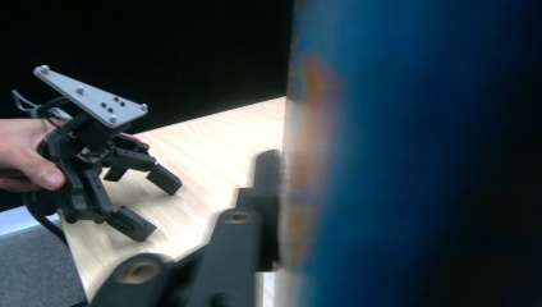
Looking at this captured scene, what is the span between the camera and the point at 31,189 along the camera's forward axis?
28.0cm

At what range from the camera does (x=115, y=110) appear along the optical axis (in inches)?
10.30

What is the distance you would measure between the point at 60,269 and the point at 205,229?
1444 millimetres

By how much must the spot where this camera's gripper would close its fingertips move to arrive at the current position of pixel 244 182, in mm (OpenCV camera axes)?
(-44, 31, 276)

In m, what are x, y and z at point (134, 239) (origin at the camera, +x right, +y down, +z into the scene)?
(-0.133, 0.084, 0.272)

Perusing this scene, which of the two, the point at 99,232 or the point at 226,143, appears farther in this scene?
the point at 226,143

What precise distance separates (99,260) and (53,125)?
143mm

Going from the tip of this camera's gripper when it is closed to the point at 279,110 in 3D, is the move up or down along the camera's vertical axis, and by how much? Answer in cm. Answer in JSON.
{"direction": "up", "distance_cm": 11.2}

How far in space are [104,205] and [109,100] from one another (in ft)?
0.323

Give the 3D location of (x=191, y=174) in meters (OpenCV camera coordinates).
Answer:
(-0.116, 0.030, 0.411)

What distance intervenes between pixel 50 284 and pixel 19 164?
4.533ft

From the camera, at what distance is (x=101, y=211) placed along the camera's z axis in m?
0.249

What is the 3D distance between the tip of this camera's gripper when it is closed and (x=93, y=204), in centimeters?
22.2

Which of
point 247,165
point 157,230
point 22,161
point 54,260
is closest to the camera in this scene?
point 22,161

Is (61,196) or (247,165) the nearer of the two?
(61,196)

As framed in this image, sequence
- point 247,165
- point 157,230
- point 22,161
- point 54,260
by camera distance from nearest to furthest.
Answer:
1. point 22,161
2. point 157,230
3. point 247,165
4. point 54,260

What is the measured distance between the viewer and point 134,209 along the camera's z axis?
1.116ft

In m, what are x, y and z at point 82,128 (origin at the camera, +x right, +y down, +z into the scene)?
(-0.171, -0.024, 0.252)

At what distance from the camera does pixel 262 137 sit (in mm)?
523

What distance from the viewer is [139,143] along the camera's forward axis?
329 mm

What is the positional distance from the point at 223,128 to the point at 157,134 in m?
0.128

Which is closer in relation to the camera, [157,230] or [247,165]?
[157,230]

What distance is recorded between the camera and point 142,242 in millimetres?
291

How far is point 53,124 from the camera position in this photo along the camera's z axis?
0.883ft

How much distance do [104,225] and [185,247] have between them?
4.23 inches

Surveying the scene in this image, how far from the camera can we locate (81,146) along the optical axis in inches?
10.30
